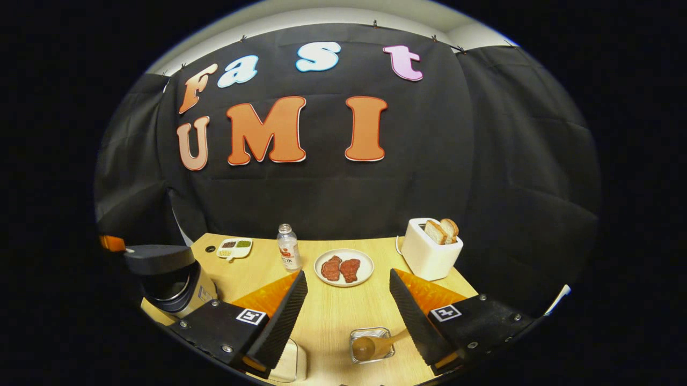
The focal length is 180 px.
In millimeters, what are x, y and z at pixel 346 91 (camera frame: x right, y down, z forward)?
(9, -475, 570)

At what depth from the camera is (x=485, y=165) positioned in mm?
581

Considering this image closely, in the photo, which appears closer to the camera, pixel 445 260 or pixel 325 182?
pixel 445 260

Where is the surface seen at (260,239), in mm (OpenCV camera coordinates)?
(-409, 236, 736)

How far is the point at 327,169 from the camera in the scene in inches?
26.70

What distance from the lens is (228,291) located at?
0.381m

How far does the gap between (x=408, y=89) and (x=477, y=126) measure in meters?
0.395

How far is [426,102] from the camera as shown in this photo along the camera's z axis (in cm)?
59.2

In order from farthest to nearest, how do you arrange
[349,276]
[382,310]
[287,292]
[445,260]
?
[349,276]
[445,260]
[382,310]
[287,292]

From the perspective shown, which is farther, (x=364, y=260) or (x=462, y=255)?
(x=462, y=255)

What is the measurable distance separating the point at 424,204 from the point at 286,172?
637 mm

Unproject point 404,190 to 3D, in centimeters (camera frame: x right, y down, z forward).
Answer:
(26.4, -3.1, 72.1)

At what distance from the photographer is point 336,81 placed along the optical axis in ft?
1.801

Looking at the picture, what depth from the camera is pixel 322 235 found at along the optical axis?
78.1cm

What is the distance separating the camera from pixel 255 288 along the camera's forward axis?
425 millimetres

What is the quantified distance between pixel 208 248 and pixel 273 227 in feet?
1.259

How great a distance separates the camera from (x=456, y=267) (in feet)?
2.371

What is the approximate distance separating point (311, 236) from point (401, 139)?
2.093 feet

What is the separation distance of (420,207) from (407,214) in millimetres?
76

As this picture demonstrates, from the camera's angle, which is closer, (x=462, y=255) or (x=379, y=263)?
(x=379, y=263)

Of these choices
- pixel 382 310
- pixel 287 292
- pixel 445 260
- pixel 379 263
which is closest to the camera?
pixel 287 292

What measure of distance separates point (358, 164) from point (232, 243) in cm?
70.0

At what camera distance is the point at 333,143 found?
64.4 centimetres
